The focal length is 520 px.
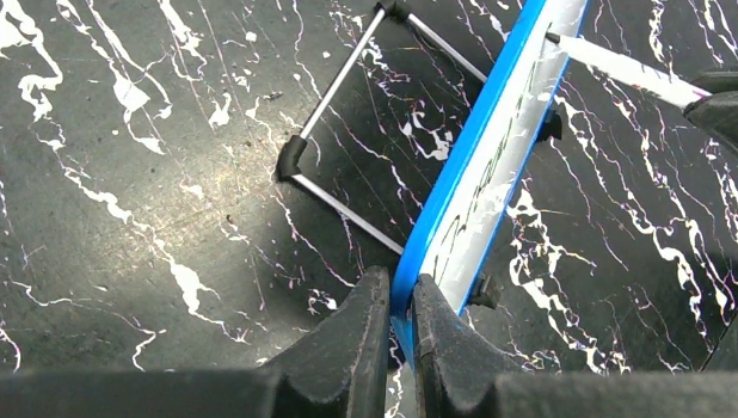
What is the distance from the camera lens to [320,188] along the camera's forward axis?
328 mm

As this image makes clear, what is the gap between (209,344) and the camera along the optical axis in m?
0.291

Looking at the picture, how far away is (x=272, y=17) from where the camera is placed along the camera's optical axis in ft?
1.093

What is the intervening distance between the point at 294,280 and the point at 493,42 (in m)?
0.243

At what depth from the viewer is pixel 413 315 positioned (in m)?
0.116

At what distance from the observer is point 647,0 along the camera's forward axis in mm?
492

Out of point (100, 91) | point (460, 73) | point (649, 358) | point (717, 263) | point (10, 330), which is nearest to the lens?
point (10, 330)

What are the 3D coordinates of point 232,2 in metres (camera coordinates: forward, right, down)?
(0.324, -0.083, -0.126)

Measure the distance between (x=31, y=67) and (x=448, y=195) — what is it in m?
0.249

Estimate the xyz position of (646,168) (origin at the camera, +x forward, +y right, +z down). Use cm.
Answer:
(45.8, 25.7, -3.7)

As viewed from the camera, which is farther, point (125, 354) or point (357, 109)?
point (357, 109)

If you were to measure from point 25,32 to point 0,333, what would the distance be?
152 millimetres

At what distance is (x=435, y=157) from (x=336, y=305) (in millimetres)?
126

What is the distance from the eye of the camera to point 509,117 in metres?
0.181

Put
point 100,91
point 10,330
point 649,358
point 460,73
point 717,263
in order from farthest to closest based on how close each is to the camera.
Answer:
1. point 717,263
2. point 649,358
3. point 460,73
4. point 100,91
5. point 10,330

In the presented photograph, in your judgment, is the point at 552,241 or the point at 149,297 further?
the point at 552,241

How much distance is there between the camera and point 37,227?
26.8 centimetres

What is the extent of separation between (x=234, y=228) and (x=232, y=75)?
0.092 metres

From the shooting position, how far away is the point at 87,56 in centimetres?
28.8

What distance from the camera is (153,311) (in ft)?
0.928

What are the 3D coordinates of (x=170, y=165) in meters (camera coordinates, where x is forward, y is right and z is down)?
(0.297, -0.110, -0.024)

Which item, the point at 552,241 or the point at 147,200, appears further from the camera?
the point at 552,241

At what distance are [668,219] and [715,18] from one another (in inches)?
9.96
